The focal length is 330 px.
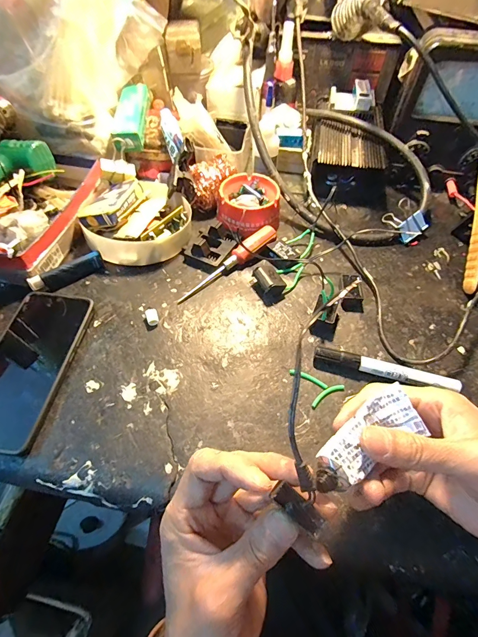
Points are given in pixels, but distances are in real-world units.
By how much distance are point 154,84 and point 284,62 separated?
0.202 m

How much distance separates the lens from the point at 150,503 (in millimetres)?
268

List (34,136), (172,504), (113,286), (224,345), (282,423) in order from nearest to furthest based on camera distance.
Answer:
(172,504) → (282,423) → (224,345) → (113,286) → (34,136)

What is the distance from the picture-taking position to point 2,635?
2.060 feet

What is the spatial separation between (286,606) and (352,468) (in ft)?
1.078

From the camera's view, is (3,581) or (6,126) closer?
(6,126)

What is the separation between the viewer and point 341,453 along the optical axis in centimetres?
19.7

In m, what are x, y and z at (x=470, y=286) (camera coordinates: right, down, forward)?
(0.271, -0.038, 0.388)

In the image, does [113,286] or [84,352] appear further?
[113,286]

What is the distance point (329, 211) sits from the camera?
472mm

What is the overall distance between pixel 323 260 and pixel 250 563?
1.112ft

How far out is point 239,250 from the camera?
1.329ft

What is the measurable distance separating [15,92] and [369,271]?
0.484 meters

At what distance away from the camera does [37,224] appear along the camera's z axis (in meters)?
0.368

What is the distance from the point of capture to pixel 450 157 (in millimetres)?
485

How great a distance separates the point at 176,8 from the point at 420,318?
61.8 centimetres

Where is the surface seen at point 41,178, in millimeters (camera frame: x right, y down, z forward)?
(-246, -174, 412)

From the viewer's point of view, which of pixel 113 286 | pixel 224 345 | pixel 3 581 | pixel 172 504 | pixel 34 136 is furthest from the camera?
pixel 3 581

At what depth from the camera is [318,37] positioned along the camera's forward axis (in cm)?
51.2

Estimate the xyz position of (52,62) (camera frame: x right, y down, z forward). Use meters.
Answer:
(-0.215, -0.297, 0.384)

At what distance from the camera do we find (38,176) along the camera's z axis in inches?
16.12

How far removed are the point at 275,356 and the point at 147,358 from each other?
0.130 meters
